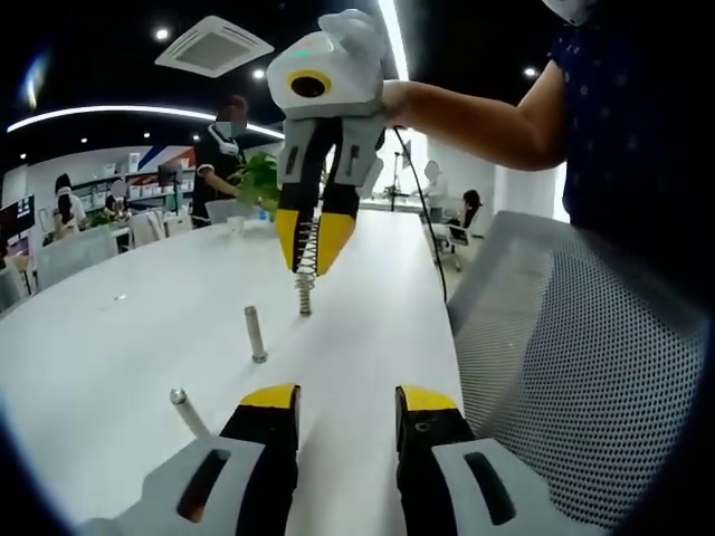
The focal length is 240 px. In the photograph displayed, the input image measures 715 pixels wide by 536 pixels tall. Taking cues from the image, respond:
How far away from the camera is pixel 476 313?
0.961ft

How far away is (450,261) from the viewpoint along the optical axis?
3.085 metres

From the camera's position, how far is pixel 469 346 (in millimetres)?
272

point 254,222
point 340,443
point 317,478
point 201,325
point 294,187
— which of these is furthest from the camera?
point 254,222

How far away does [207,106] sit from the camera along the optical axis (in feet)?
8.786

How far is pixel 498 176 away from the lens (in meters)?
3.697

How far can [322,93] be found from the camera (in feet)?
0.405

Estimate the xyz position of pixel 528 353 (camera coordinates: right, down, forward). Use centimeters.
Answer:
(17.5, 7.5, 17.7)

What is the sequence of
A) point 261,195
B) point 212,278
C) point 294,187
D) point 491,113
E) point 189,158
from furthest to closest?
point 189,158 → point 261,195 → point 212,278 → point 491,113 → point 294,187

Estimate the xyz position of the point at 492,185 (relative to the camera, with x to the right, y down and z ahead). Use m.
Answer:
(2.757, -1.810, 3.830)

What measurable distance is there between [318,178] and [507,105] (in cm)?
28.2

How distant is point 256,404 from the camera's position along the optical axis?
8.2 centimetres

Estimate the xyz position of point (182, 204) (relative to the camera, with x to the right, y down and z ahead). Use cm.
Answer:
(-271.5, -116.0, 293.6)

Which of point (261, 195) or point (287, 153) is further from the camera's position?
point (261, 195)

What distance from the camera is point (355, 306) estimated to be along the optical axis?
13.25 inches

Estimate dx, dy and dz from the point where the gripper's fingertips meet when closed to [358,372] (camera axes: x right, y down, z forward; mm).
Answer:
(2, 32, 96)

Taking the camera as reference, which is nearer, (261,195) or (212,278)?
(212,278)

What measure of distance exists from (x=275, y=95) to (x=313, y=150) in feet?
0.187

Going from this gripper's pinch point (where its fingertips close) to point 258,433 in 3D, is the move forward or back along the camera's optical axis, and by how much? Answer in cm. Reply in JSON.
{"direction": "back", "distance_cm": 5.1}

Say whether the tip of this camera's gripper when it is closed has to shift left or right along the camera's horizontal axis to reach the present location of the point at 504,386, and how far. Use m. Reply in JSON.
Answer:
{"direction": "right", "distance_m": 0.152}

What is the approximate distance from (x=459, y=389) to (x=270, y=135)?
19.116 feet

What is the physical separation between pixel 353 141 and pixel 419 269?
1.259 feet

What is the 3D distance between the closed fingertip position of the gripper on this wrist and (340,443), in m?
0.064

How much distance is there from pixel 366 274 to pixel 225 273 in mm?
302

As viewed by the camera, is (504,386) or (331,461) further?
(504,386)

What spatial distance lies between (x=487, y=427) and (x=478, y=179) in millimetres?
4821

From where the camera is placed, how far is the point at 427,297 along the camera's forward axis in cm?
37.3
